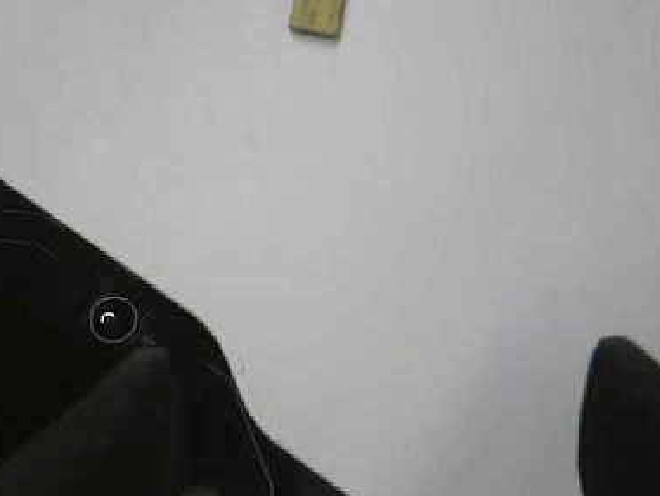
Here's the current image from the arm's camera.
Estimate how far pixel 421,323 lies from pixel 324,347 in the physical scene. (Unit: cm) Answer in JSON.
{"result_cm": 4.3}

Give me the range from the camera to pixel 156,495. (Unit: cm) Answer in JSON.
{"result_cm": 11.0}

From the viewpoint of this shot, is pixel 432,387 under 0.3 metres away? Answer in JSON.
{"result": false}

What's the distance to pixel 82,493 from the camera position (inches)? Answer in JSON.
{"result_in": 3.4}

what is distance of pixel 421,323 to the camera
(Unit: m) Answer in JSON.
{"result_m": 0.365}

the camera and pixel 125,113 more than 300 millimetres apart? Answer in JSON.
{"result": true}

